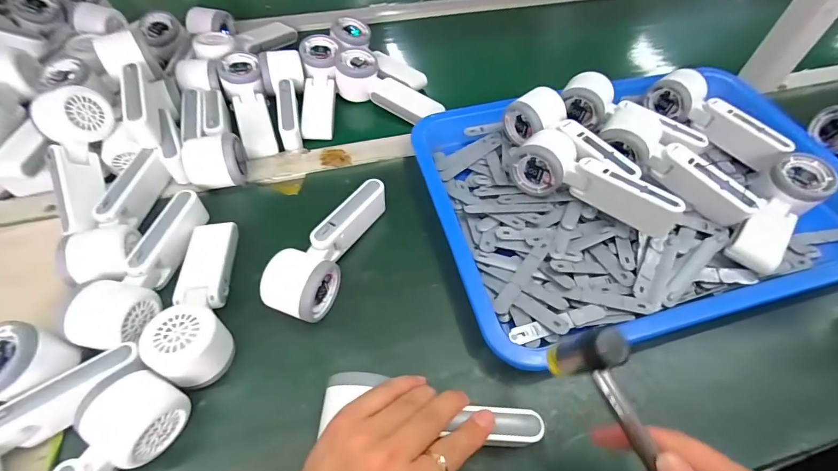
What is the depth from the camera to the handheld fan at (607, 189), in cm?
40.8
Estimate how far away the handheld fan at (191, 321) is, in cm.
36.6
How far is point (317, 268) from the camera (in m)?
0.368
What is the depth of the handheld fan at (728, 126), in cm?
48.1
